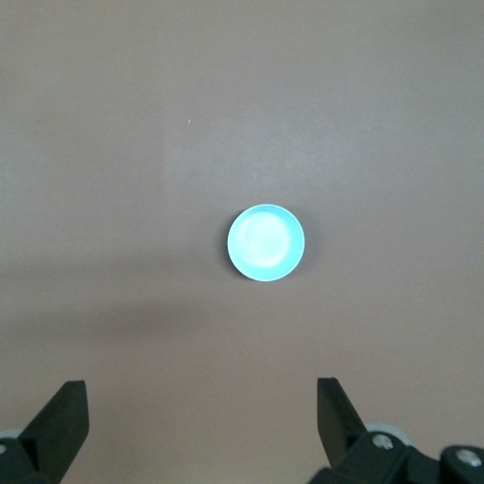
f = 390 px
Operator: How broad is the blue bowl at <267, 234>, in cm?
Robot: 12.3cm
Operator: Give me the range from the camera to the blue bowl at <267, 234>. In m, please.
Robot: 0.643m
